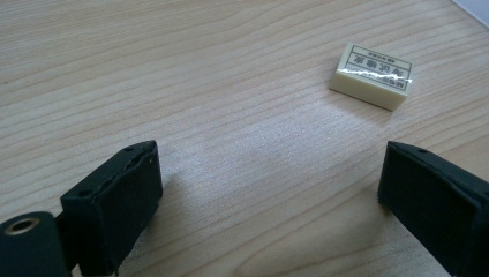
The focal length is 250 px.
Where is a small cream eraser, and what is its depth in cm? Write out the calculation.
Pixel: (373, 75)
Endpoints: (339, 64), (409, 89)
Apparent size = √((409 − 339)² + (89 − 64)²) = 74 px
Actual size ≈ 3.2 cm
Depth = focal length × actual size / apparent size = 250 × 3.2 / 74 = 10.8 cm
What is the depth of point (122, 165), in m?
0.071
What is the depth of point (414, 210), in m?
0.072
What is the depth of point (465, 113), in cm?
11.7
